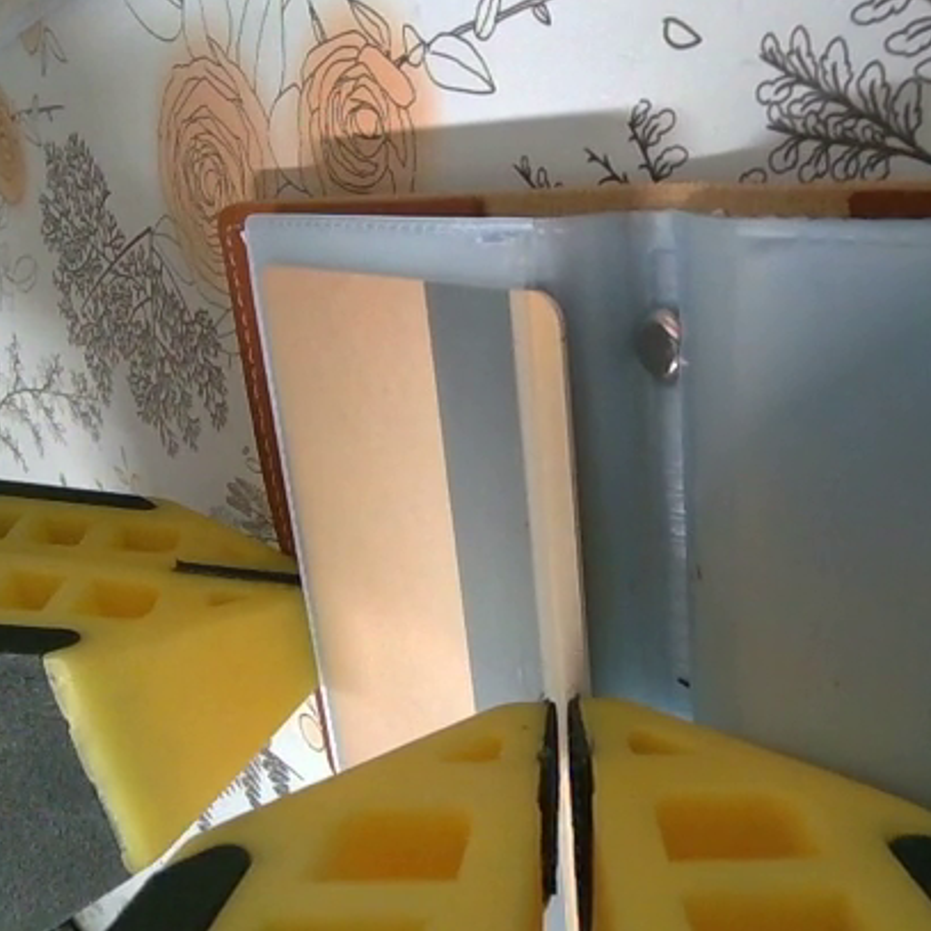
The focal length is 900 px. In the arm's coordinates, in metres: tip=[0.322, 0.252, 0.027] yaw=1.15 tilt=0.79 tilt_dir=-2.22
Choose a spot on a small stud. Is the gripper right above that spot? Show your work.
Small stud: pixel (666, 337)
Spot straight below the gripper: (655, 679)
Gap right in the image ≈ 0.007 m
Gap up in the image ≈ 0.043 m
Image right, in the arm's axes = (cos(yaw), sin(yaw)) = (cos(1.15), sin(1.15)) = (0.408, 0.913)
Image up, in the arm's axes = (-sin(yaw), cos(yaw)) = (-0.913, 0.408)
Move = gap right · image right + gap up · image up = 0.007 · (0.408, 0.913) + 0.043 · (-0.913, 0.408) = (-0.036, 0.024) m
New position = tip + move = (0.322, 0.252) + (-0.036, 0.024) = (0.286, 0.276) m
Distance to move = √((-0.036)² + 0.024²) = 0.043 m
Lined up (within 0.02 m)? 0.043 ≥ 0.02, so no
